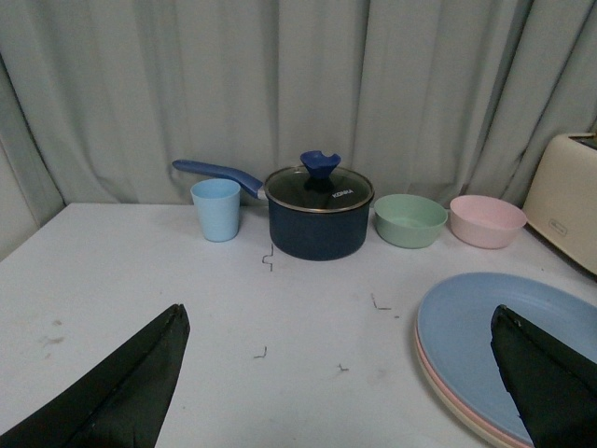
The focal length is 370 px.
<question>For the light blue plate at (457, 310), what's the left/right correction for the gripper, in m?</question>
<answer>0.187 metres to the right.</answer>
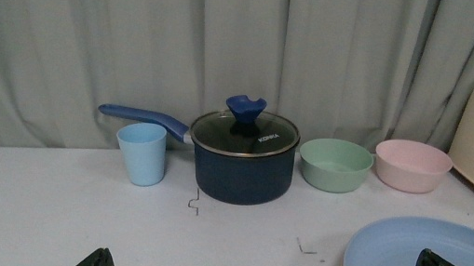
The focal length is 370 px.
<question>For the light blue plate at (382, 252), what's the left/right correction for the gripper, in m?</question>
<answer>0.187 metres to the right.</answer>
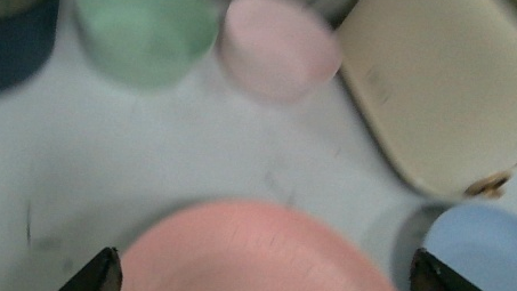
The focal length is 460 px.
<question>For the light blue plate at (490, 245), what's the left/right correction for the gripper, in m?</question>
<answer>0.252 metres to the right.</answer>
